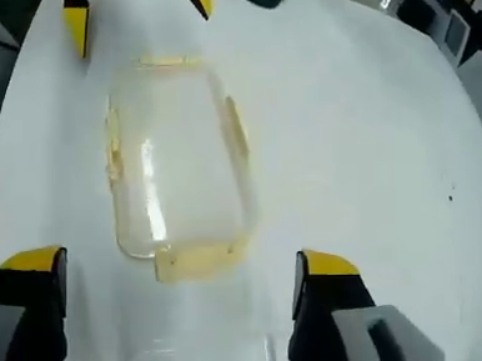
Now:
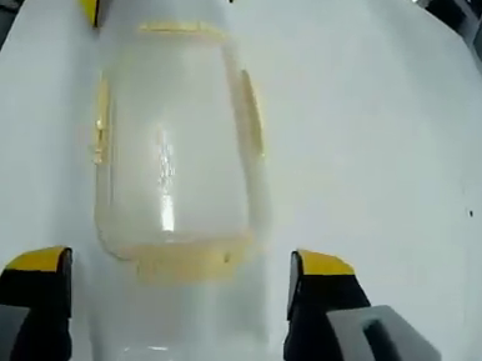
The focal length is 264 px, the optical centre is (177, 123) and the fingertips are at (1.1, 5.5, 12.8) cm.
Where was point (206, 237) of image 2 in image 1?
[207, 234]
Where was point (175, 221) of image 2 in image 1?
[179, 223]
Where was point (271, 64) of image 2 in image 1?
[249, 84]
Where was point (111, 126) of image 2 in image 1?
[121, 148]
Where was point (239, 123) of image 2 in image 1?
[226, 139]
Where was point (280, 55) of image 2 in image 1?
[257, 76]
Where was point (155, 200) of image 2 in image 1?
[159, 206]
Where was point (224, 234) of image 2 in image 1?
[222, 231]
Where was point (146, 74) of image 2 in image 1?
[139, 101]
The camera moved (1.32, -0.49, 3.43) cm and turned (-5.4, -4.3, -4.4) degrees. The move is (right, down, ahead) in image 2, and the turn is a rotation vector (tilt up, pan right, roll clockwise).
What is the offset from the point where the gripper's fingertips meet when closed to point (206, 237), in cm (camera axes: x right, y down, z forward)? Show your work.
Same point in image 1: (207, 234)
Lens distortion: small
Without the rotation = (207, 234) rotated by (5.4, 4.3, 4.4) degrees = (218, 209)
Disparity in y = 209 − 237 = -28 px
Pixels from centre = 209 − 123 = 86 px
Depth = (focal length × move down − pixels from centre × move ahead) / disparity = (264 × (-0.49) − 86 × 3.43) / (-28) = (-129.36 − 294.98) / (-28) = -424.34 / (-28) = 15.2 cm
Right of the camera ≈ 1.8 cm
Down from the camera ≈ 7.0 cm
From the fingertips = (right, down, depth) − fingertips = (1.8, 7.0, 15.2) − (1.1, 5.5, 12.8) = (0.7, 1.5, 2.4) cm
Between the fingers? no
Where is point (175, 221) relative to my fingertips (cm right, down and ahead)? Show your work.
Same point in image 1: (179, 223)
Lens distortion: small
Without the rotation = (179, 223) rotated by (5.4, 4.3, 4.4) degrees = (192, 196)
Disparity in y = 196 − 221 = -25 px
Pixels from centre = 196 − 123 = 73 px
Depth = (focal length × move down − pixels from centre × move ahead) / disparity = (264 × (-0.49) − 73 × 3.43) / (-25) = (-129.36 − 250.39) / (-25) = -379.75 / (-25) = 15.2 cm
Right of the camera ≈ -0.1 cm
Down from the camera ≈ 6.0 cm
From the fingertips = (right, down, depth) − fingertips = (-0.1, 6.0, 15.2) − (1.1, 5.5, 12.8) = (-1.2, 0.5, 2.4) cm
Between the fingers? no
